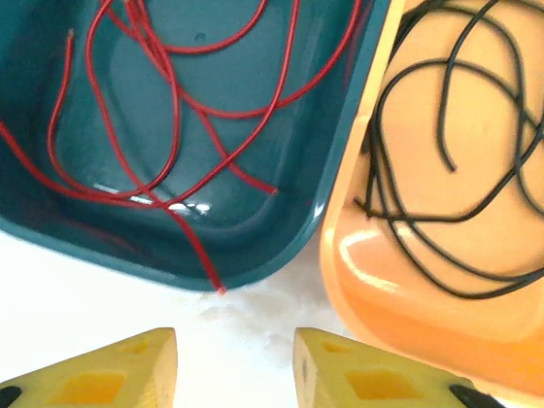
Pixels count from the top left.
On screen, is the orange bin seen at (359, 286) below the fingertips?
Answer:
no
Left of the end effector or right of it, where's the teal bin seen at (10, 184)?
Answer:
left
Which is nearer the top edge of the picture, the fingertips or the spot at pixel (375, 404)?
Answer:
the fingertips
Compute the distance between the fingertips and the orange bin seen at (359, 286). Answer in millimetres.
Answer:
138
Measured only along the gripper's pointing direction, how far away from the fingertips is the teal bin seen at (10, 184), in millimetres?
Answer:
97
